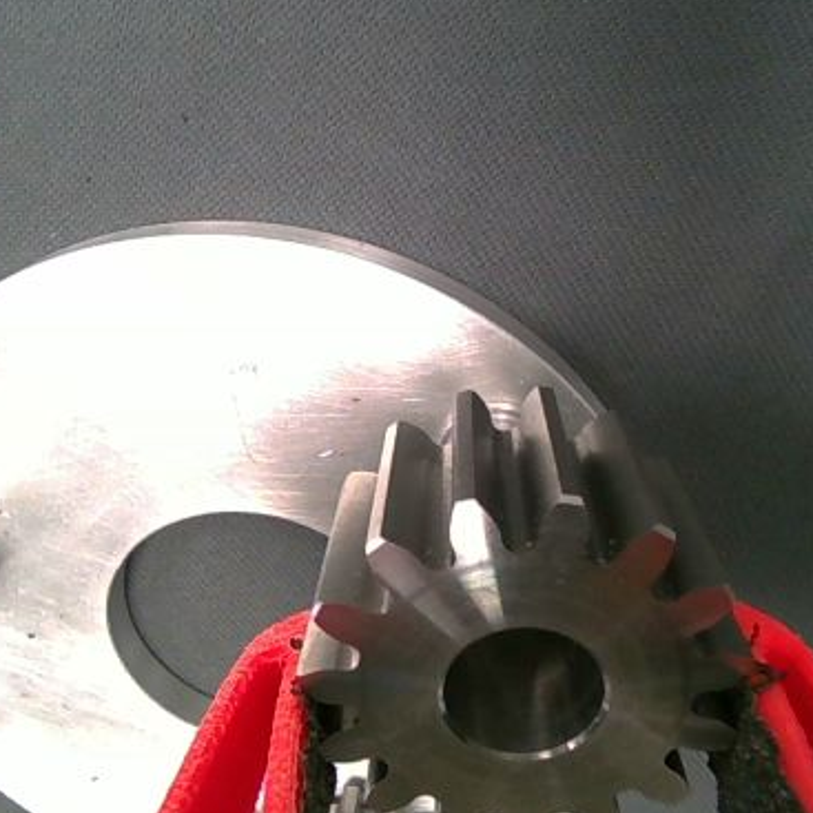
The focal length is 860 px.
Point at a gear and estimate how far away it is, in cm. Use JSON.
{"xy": [508, 652], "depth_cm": 8.6}
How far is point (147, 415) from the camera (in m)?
0.131
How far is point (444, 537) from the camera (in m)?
0.079
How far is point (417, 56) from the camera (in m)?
0.115
